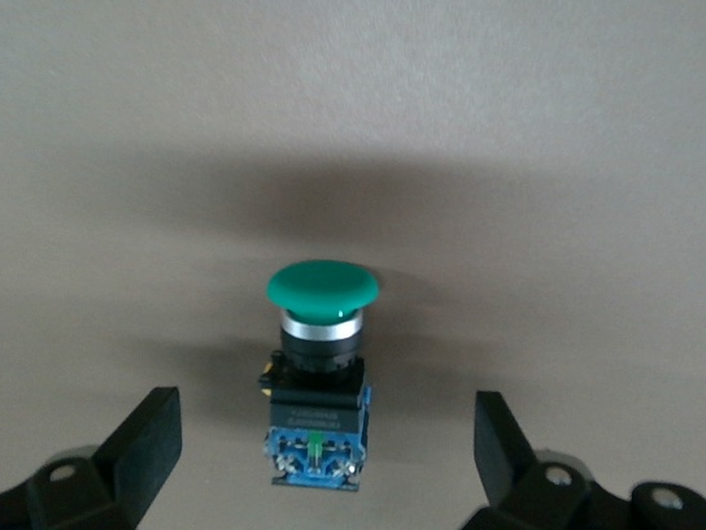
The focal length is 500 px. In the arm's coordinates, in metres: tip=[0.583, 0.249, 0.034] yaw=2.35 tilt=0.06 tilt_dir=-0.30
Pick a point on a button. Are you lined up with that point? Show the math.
Button: at (321, 363)
Spot straight below the gripper: (335, 388)
Error right in the picture: about -0.005 m
Error up in the picture: about 0.009 m
Picture right, in the arm's axes = (cos(yaw), sin(yaw)) = (cos(2.35), sin(2.35)) = (-0.703, 0.711)
Picture up, in the arm's axes = (-sin(yaw), cos(yaw)) = (-0.711, -0.703)
Move = error right * picture right + error up * picture up = -0.005 * (-0.703, 0.711) + 0.009 * (-0.711, -0.703) = (-0.003, -0.010) m
Target = tip + move = (0.583, 0.249) + (-0.003, -0.010) = (0.580, 0.239) m
Distance to move = sqrt((-0.003)^2 + (-0.010)^2) = 0.010 m
Lined up (within 0.02 m)? 0.010 < 0.02, so yes
